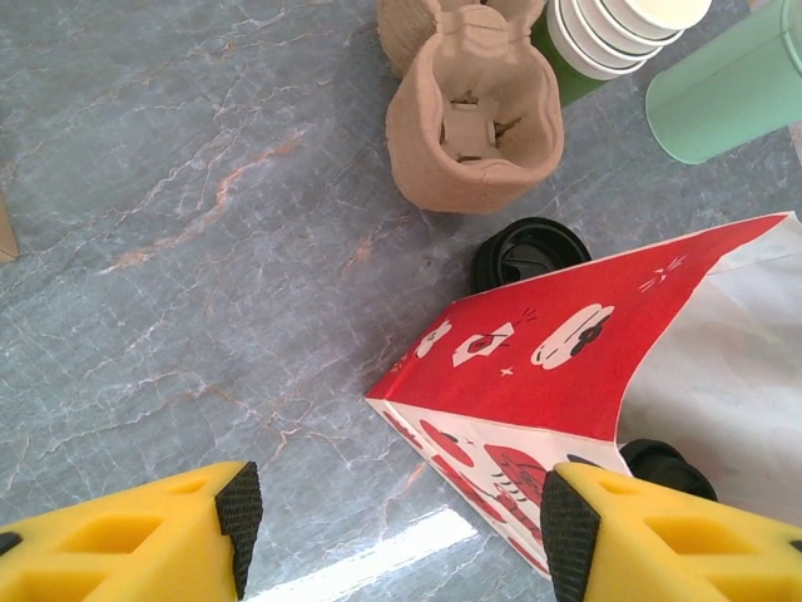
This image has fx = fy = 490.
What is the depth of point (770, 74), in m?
0.403
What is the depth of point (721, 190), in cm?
53.5
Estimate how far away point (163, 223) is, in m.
0.348
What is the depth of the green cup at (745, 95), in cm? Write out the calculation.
Actual size ~ 9.8 cm
Edges: (710, 42), (769, 131)
Size in pixels = sqrt((769 - 710)**2 + (131 - 42)**2) = 107 px
Depth = focal length * actual size / size in pixels = 490 * 9.8 / 107 = 44.9 cm
